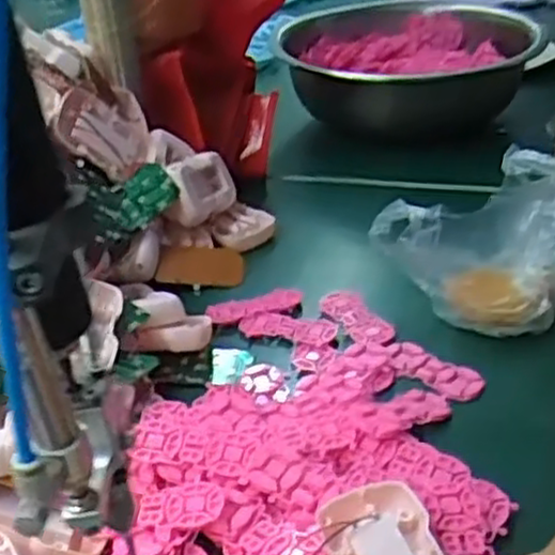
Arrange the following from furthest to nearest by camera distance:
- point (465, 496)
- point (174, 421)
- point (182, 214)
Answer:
1. point (182, 214)
2. point (174, 421)
3. point (465, 496)

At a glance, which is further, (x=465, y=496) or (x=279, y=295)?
(x=279, y=295)

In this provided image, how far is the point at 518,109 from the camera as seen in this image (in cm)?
100.2

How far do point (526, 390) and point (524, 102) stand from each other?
57.6 centimetres

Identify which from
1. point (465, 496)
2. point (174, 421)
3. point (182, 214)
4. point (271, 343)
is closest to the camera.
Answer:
point (465, 496)

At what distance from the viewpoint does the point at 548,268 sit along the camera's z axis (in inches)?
22.72

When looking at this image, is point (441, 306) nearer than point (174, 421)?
No

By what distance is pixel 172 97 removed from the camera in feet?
2.406

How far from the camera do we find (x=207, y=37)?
76.4 centimetres

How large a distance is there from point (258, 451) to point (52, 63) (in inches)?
14.23

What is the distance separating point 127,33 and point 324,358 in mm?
321

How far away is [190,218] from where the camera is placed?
0.686m

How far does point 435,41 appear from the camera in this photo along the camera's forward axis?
104.8 cm

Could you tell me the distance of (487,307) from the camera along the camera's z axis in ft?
1.840

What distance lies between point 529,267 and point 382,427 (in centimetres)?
17.4

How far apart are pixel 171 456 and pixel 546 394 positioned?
247 millimetres

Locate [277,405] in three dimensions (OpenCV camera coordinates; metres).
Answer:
(0.000, 0.083, 0.517)

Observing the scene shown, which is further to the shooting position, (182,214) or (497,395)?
(182,214)

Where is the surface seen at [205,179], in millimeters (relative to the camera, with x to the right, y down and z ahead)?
(-64, -87, 718)

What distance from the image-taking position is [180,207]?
2.210 ft

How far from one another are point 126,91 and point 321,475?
1.288 feet

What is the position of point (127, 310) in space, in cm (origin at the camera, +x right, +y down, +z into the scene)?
(-10.5, 2.3, 56.2)

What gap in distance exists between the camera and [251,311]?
0.628m
